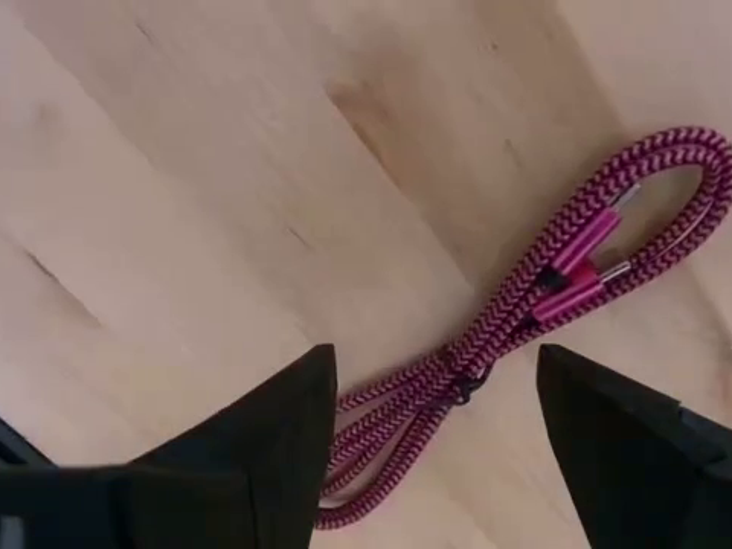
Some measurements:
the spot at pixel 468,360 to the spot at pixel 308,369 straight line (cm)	5.2
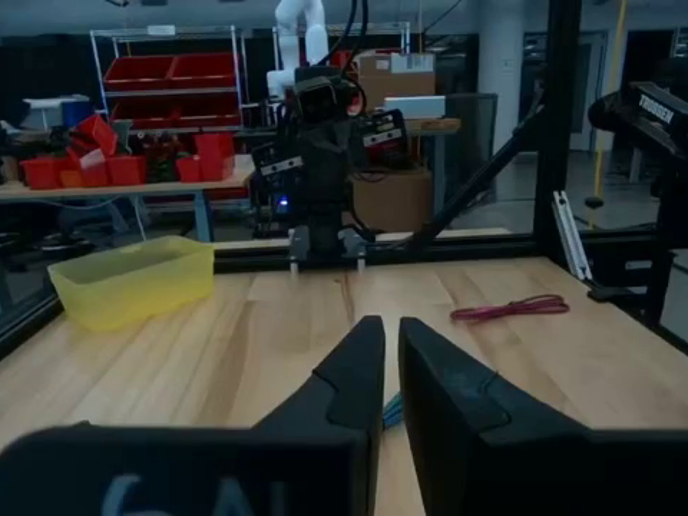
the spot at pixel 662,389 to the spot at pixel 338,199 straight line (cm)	47.8
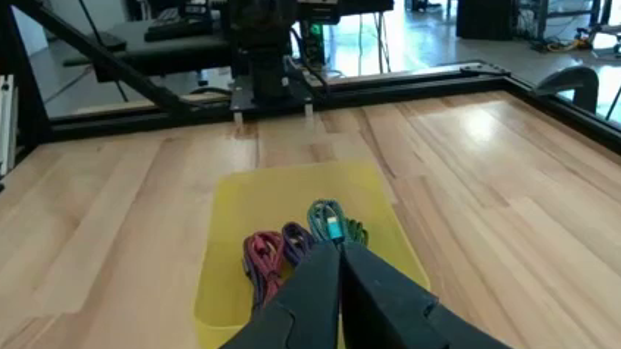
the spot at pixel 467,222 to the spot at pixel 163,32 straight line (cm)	90.2
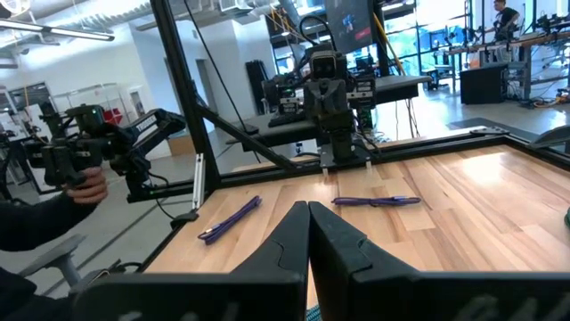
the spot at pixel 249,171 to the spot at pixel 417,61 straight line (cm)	500.5
